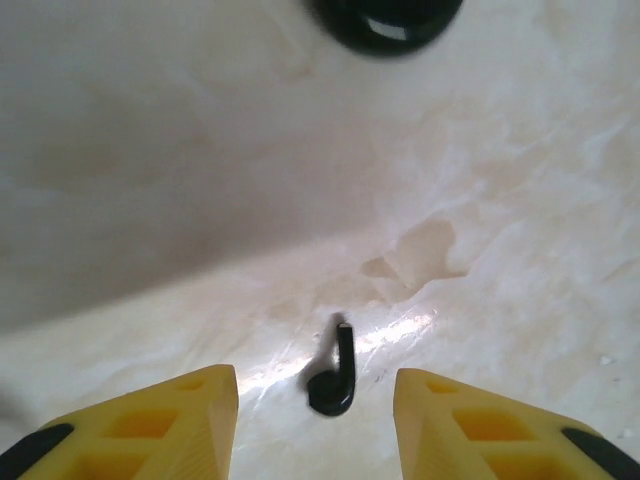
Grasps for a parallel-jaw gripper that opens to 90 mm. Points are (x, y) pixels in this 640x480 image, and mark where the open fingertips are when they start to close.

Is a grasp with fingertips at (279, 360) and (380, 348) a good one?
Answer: Yes

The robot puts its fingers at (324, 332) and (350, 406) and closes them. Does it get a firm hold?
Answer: No

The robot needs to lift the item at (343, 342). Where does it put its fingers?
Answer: [[285, 345], [367, 419]]

